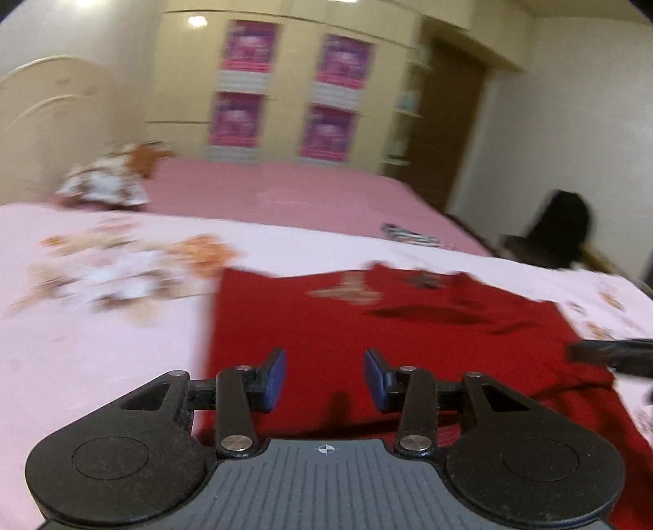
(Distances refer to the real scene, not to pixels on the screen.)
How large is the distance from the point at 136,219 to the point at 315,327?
11.77 inches

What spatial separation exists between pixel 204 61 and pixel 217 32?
265mm

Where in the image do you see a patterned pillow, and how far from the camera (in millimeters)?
(109, 179), 910 millimeters

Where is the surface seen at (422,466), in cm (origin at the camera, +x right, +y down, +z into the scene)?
(2.0, 3.9, 5.3)

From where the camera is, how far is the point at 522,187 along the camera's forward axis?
7.877ft

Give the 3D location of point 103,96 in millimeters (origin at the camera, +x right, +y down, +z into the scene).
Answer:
(-1255, -1053, 1124)

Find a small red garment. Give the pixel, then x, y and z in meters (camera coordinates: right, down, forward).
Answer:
(367, 326), at (0.035, 0.036, 0.248)

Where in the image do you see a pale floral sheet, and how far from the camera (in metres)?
(102,326), 0.200 metres

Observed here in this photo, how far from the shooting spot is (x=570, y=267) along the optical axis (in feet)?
5.717

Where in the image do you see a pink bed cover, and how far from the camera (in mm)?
(285, 195), 1227 mm

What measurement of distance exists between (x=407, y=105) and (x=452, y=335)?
2.998m

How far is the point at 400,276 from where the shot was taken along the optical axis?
1.129 feet

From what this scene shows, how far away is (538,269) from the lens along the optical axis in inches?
20.33

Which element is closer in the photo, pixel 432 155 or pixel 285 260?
pixel 285 260

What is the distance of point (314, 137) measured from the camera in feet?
7.505

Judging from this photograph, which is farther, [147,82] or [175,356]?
[147,82]

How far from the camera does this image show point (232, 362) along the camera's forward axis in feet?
0.635

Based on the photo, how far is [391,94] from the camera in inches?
84.56

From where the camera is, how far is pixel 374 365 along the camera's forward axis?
4.69 inches

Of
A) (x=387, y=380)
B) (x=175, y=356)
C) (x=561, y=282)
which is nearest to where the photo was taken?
(x=387, y=380)

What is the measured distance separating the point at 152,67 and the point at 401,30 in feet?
6.581
